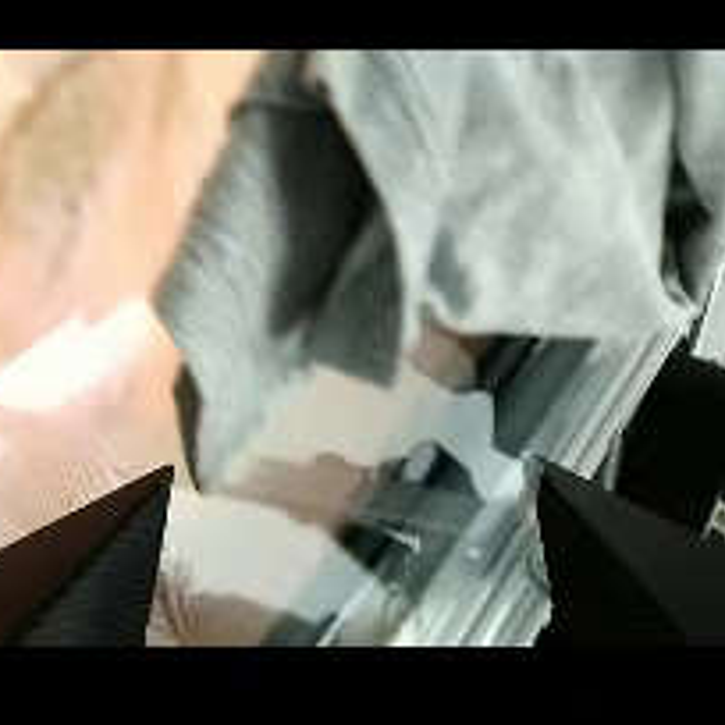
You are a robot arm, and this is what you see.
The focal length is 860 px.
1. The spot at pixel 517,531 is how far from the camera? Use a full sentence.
Along the camera's viewing axis, the spot at pixel 517,531 is 52.5 cm out.
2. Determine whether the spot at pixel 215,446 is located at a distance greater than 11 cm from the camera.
Yes
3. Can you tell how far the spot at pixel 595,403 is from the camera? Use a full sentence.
Measured from the camera, the spot at pixel 595,403 is 57.8 cm away.
